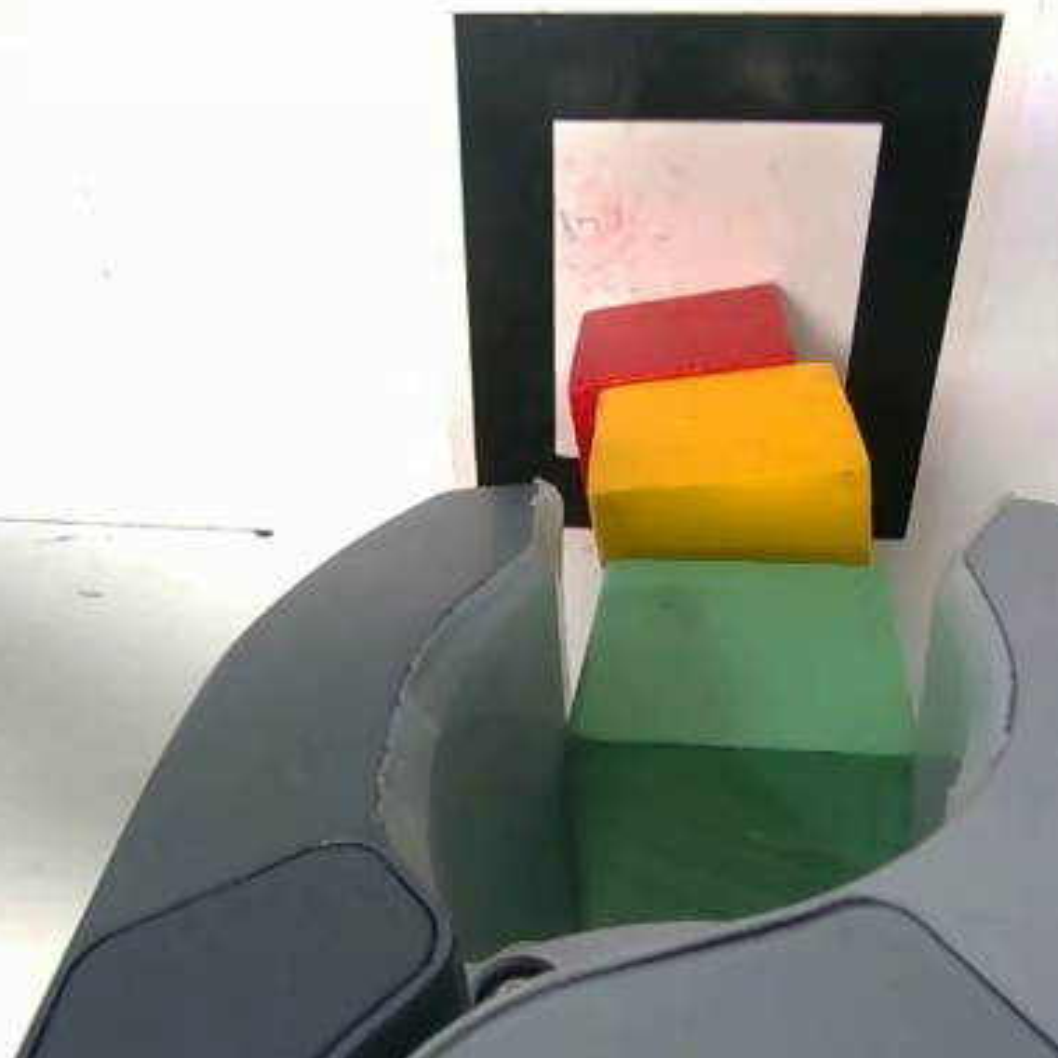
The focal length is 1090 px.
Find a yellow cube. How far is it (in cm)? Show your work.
Pixel: (741, 467)
Edges: (590, 464), (866, 464)
Size in the image = 866 − 590 = 276 px
True size ≈ 4.0 cm
Distance from the camera = focal length × true size ÷ size in the image = 1090 × 4.0 ÷ 276 = 15.8 cm
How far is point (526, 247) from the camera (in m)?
0.219
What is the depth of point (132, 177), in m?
0.218
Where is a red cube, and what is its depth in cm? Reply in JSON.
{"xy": [710, 330], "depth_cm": 20.2}
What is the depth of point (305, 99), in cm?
20.7
